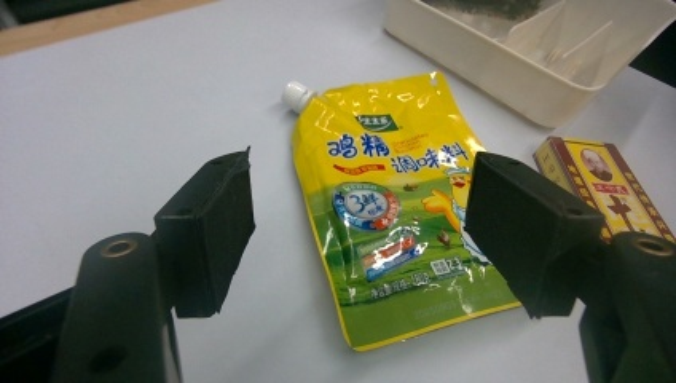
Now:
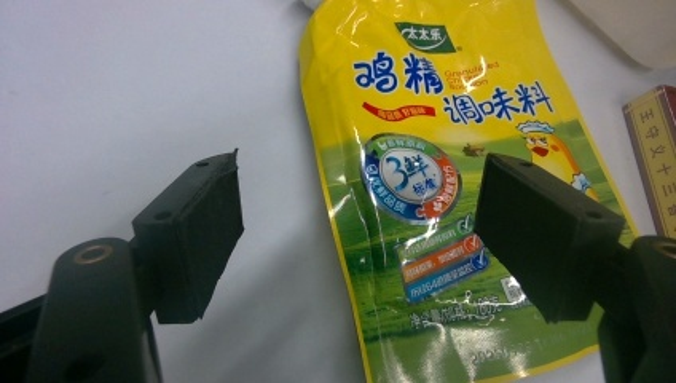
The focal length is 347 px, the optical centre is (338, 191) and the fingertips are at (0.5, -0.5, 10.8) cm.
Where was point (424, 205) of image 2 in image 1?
[375, 221]
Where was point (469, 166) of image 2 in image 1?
[406, 197]
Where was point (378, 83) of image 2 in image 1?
[344, 153]
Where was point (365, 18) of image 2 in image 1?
[334, 115]
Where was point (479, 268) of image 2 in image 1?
[414, 256]
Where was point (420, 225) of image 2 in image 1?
[372, 233]
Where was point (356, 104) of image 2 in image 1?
[329, 166]
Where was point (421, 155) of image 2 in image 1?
[374, 192]
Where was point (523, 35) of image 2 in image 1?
[446, 115]
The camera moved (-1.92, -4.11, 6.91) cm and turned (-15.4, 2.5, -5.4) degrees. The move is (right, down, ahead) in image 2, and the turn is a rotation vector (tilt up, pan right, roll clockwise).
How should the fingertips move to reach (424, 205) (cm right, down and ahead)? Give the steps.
Match in image 1: (375, 221)
Lens distortion: small
Without the rotation = (375, 221) rotated by (15.4, -2.5, 5.4) degrees = (361, 130)
Shift in y = 130 - 205 = -75 px
Pixels from centre = 130 - 191 = -61 px
Depth = (focal length * move down - pixels from centre * move ahead) / shift = (347 * (-4.11) - (-61) * 6.91) / (-75) = (-1426.17 - (-421.51)) / (-75) = -1004.66 / (-75) = 13.4 cm
Right of the camera = (x - centre x) * depth / focal length = (424 - 338) * 13.4 / 347 = 3.3 cm
Down from the camera = (y - centre y) * depth / focal length = (205 - 191) * 13.4 / 347 = 0.5 cm
Offset = (right, down, depth) - fingertips = (3.3, 0.5, 13.4) - (0.5, -0.5, 10.8) = (2.8, 1.0, 2.6) cm
Between the fingers? no
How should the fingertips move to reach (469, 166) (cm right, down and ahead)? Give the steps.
Match in image 1: (406, 197)
Lens distortion: small
Without the rotation = (406, 197) rotated by (15.4, -2.5, 5.4) degrees = (396, 108)
Shift in x = 396 - 469 = -73 px
Pixels from centre = 396 - 338 = 58 px
Depth = (focal length * move right - pixels from centre * move ahead) / shift = (347 * (-1.92) - 58 * 6.91) / (-73) = (-666.24 - 400.78) / (-73) = -1067.02 / (-73) = 14.6 cm
Right of the camera = (x - centre x) * depth / focal length = (469 - 338) * 14.6 / 347 = 5.5 cm
Down from the camera = (y - centre y) * depth / focal length = (166 - 191) * 14.6 / 347 = -1.1 cm
Offset = (right, down, depth) - fingertips = (5.5, -1.1, 14.6) - (0.5, -0.5, 10.8) = (5.0, -0.6, 3.8) cm
Between the fingers? no
